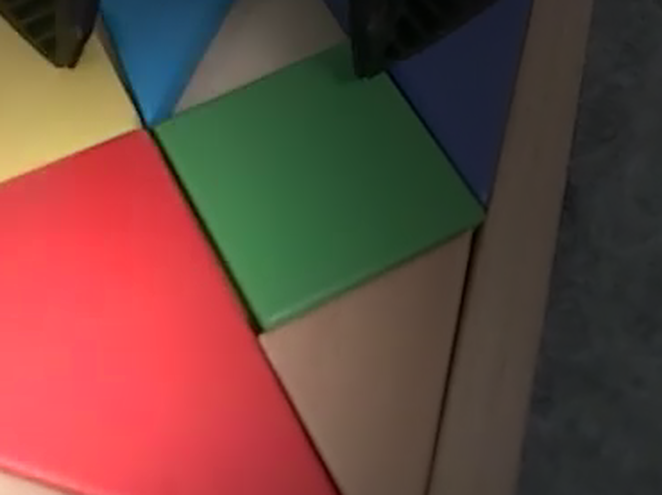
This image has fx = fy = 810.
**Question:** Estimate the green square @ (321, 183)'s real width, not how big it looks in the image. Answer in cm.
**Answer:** 3.8

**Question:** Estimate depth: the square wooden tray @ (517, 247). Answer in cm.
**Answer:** 12.5

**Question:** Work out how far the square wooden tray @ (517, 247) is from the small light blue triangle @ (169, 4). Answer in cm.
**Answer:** 7.0

